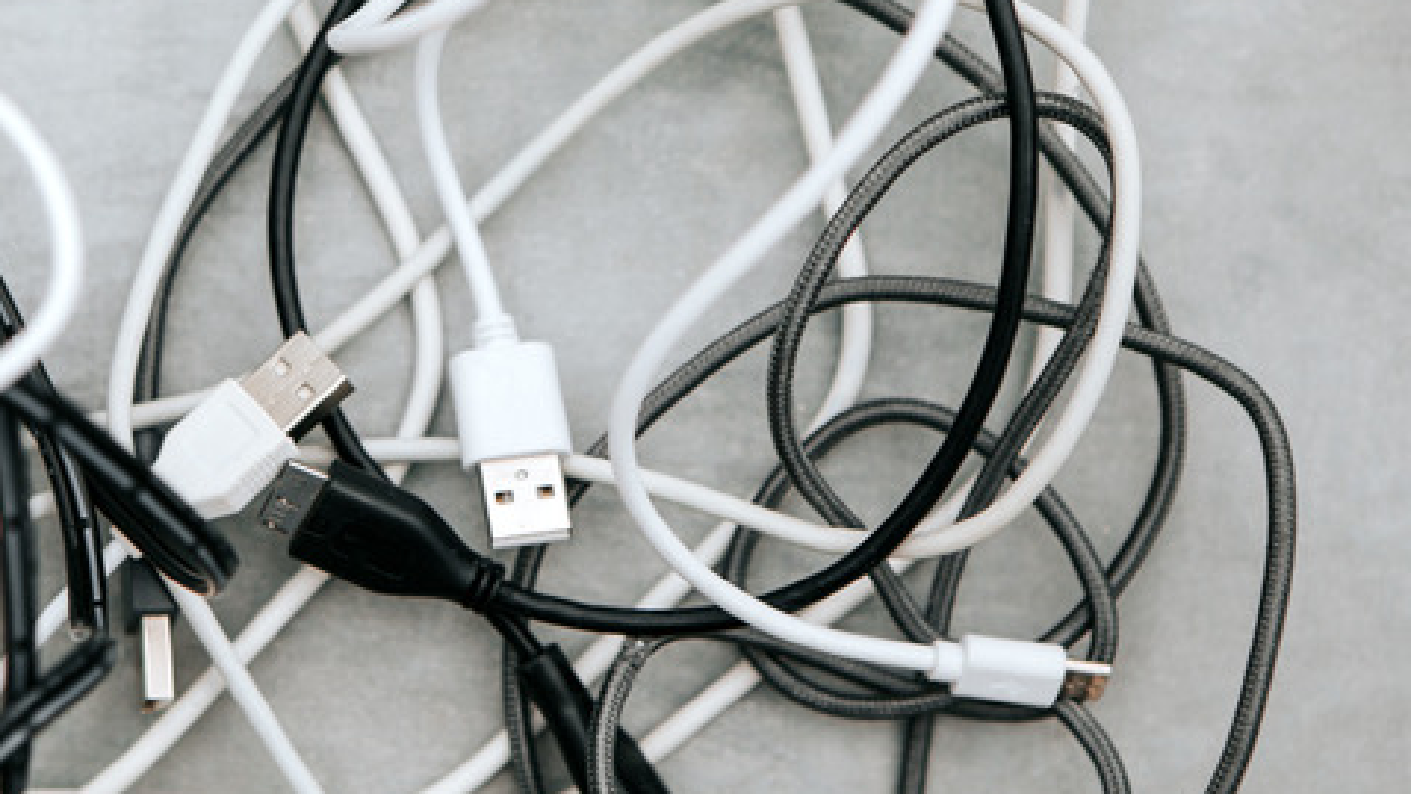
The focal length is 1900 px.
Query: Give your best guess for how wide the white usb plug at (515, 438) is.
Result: 1.6 cm
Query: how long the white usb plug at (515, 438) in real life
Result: 3.0 cm
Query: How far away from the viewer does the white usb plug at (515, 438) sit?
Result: 26.9 cm
